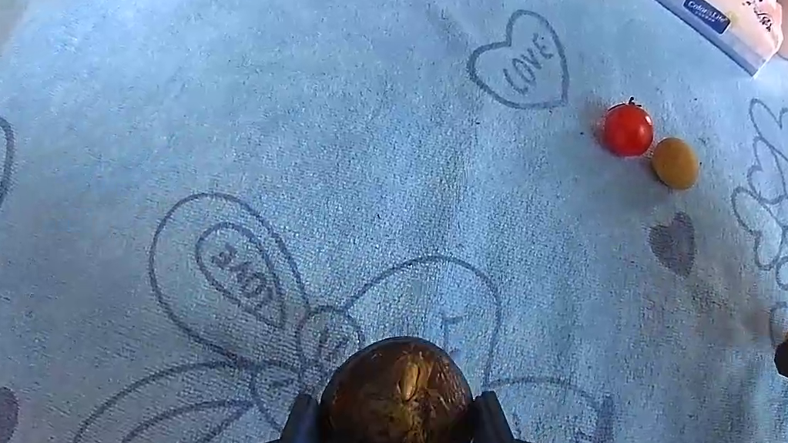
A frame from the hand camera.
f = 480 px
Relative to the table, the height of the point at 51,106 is 0.021 m.
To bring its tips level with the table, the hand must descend 0.040 m.
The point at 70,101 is 0.017 m above the table.
